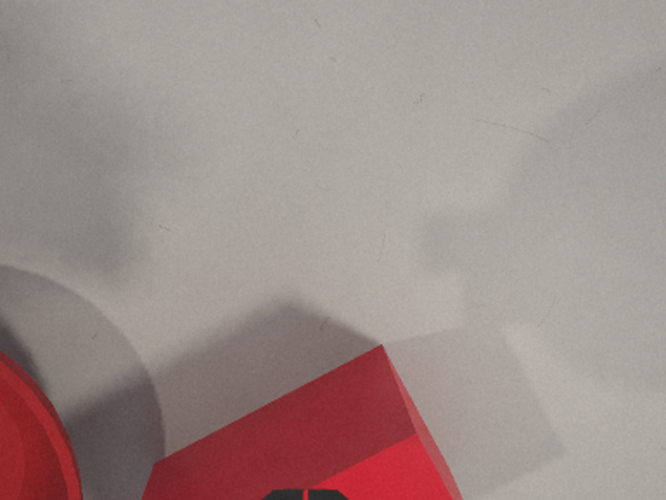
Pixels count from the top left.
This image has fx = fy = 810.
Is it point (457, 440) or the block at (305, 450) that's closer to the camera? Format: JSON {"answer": "block at (305, 450)"}
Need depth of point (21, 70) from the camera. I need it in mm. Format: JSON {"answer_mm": 217}
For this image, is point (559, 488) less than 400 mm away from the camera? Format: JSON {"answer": true}
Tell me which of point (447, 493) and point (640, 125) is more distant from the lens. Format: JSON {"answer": "point (640, 125)"}
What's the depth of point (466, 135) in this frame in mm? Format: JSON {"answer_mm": 227}
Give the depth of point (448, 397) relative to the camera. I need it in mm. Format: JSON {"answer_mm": 241}
